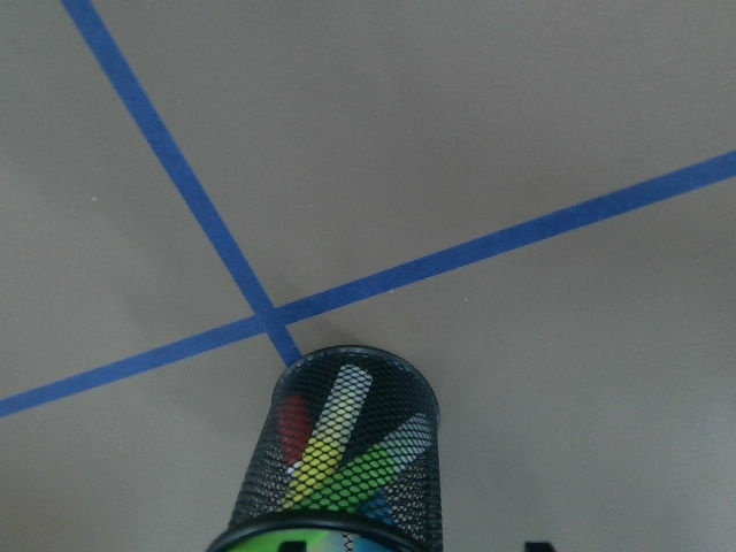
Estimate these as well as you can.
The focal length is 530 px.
The point at 253,197 or the point at 35,355, which one's closer? Return JSON.

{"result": "point at 253,197"}

Is the point at 504,188 out past 10 centimetres from the camera? Return JSON.

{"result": true}

Guess how far the point at 62,404 is from the lens. [cm] Return JSON.

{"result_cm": 28}

How long would a straight line from the point at 436,383 to the point at 280,361 be? [cm] Return JSON.

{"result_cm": 7}

